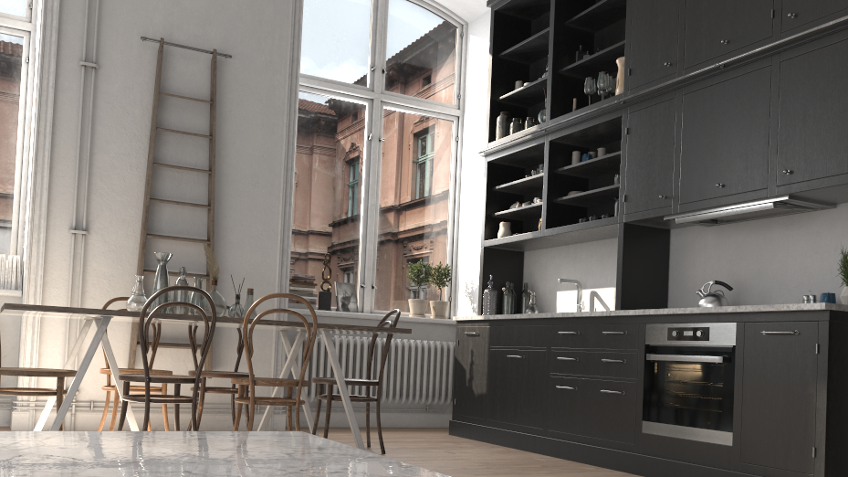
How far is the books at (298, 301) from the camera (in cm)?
663.0
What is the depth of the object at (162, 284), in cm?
485.9
